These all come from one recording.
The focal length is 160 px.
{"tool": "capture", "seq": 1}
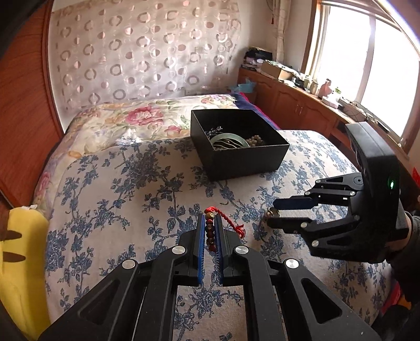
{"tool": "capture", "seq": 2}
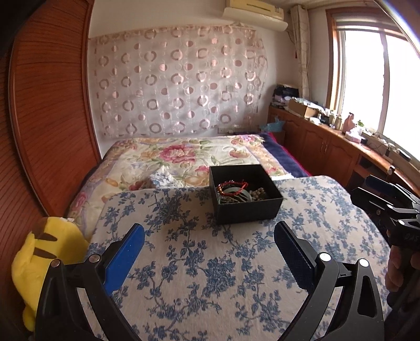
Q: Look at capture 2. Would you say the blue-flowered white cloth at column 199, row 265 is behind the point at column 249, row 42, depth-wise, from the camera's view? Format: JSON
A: {"result": false}
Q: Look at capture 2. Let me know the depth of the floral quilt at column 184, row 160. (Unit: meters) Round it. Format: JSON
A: {"result_m": 1.10}
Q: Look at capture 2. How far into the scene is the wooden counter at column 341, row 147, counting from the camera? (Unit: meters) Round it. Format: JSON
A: {"result_m": 1.05}
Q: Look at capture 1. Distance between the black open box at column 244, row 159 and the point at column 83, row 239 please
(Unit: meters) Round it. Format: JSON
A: {"result_m": 0.24}
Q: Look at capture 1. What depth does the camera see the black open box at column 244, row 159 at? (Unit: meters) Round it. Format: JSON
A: {"result_m": 0.22}
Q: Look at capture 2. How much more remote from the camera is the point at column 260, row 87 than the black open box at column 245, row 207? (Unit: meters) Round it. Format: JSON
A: {"result_m": 1.62}
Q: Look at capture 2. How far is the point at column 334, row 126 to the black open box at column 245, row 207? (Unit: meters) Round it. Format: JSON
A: {"result_m": 1.81}
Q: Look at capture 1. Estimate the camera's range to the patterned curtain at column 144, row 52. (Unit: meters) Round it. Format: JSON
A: {"result_m": 1.30}
